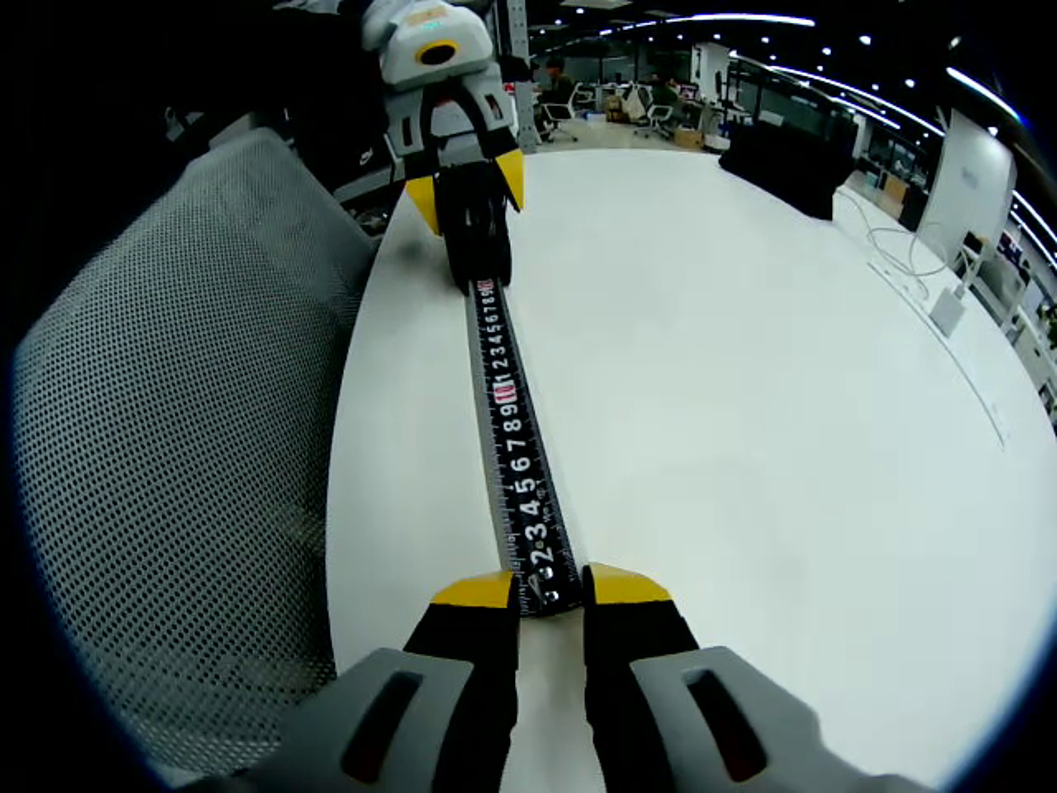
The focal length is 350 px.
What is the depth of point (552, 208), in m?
0.33
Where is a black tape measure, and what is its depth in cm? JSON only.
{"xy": [530, 527], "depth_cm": 13.3}
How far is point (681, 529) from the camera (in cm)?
13.6
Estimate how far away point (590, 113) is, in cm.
342.9
